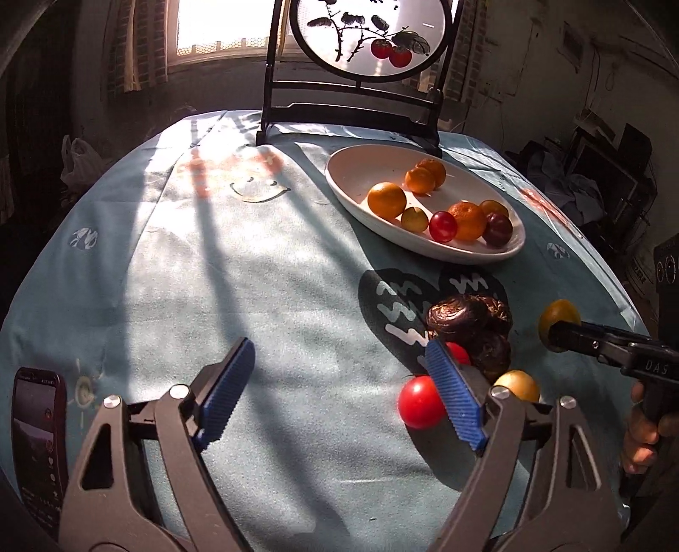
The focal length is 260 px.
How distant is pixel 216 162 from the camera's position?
0.31 m

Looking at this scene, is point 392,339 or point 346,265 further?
point 346,265

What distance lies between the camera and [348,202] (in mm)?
226

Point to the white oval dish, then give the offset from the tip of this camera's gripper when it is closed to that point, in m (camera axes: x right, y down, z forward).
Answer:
[361, 168], offset (0.030, -0.172, 0.205)

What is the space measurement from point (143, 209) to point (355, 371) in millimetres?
272

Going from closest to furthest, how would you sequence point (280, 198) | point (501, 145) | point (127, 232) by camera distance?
point (127, 232), point (280, 198), point (501, 145)

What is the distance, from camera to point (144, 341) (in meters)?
0.14

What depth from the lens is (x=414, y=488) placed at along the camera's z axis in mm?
103

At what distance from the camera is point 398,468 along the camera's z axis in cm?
11.1

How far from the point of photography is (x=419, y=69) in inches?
14.67

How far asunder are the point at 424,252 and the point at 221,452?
8.15 inches

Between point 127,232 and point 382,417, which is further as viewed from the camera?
point 127,232

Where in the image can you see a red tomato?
(420, 402)

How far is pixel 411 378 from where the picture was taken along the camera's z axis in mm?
157

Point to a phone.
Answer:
[37, 446]

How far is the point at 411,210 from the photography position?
242 millimetres

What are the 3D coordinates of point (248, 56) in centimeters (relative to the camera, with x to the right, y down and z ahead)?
(-36.2, -84.7, 73.1)

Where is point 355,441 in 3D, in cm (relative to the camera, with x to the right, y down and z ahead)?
(0.9, 9.5, 12.1)

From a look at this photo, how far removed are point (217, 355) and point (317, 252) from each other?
0.390 ft

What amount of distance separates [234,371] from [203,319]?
0.296ft
